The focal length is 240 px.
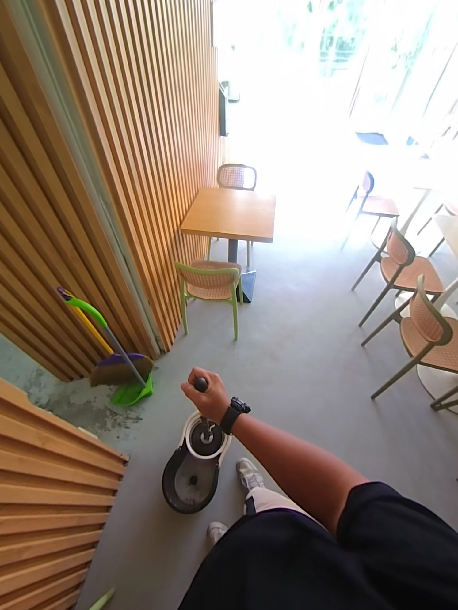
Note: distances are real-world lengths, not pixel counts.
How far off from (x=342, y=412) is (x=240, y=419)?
4.481 ft

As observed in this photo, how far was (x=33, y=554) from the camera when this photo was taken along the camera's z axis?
74.2cm

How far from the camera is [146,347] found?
159.4cm

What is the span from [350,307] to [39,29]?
212.0cm

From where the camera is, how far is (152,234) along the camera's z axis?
1.234 meters

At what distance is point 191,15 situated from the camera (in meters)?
1.294

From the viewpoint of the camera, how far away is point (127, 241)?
1.051 meters

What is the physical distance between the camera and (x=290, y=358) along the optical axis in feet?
5.743

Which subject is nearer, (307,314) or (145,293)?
(145,293)

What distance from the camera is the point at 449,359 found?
4.348ft

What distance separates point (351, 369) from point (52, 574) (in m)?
1.762

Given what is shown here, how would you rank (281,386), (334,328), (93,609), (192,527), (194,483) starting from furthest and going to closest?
(334,328) > (281,386) > (194,483) > (192,527) > (93,609)

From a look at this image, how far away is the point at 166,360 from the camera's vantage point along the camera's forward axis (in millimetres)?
1715

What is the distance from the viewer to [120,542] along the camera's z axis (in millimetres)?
1082

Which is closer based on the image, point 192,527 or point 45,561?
point 45,561

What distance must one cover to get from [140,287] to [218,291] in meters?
0.520

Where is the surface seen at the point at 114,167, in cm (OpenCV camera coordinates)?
(-40.1, -48.2, 85.8)

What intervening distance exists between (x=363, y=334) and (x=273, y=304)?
0.723 metres

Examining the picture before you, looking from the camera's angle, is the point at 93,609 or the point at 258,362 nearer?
the point at 93,609

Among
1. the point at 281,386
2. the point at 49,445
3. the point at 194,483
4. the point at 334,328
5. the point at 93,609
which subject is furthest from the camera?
the point at 334,328

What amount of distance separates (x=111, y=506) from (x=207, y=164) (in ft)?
7.420

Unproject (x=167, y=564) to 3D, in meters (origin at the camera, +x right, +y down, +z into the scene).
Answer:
(-0.266, 1.130, 1.063)

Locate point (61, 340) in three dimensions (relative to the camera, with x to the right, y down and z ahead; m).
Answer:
(-0.912, 0.192, 1.326)
